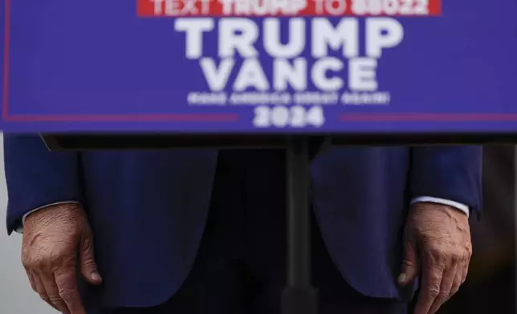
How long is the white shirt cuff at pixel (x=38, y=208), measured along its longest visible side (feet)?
0.4 ft.

